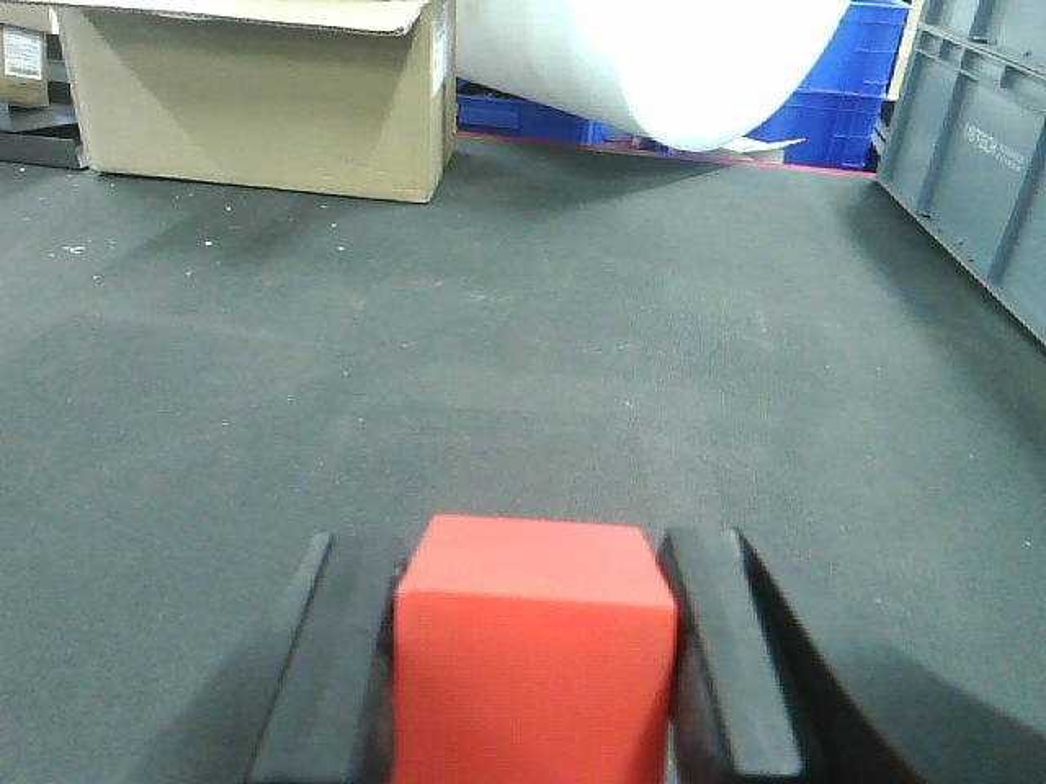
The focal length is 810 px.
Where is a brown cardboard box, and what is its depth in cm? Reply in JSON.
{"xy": [263, 106], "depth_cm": 101.1}
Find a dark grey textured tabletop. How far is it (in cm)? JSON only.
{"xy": [540, 361], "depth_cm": 73.0}
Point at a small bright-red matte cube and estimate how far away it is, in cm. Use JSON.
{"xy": [535, 662], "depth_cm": 9.5}
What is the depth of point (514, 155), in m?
1.26
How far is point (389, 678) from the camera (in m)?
0.09
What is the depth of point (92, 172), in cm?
108.9
